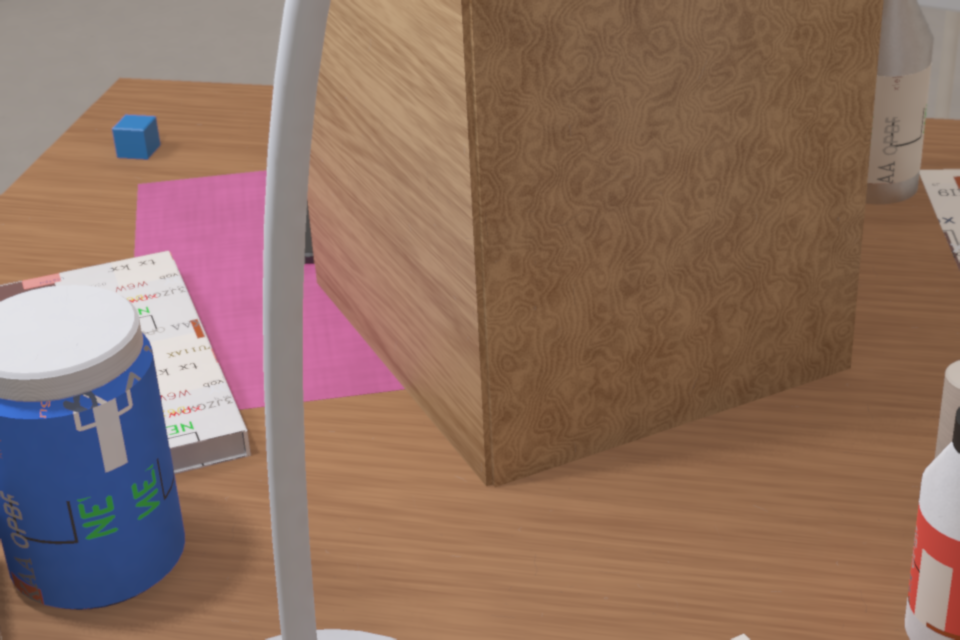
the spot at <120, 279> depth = 990 mm.
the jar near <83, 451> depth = 710 mm.
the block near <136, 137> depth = 1163 mm.
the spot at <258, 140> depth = 1192 mm.
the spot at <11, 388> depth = 694 mm.
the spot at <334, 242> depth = 953 mm.
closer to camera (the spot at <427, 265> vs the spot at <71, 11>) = The spot at <427, 265>.
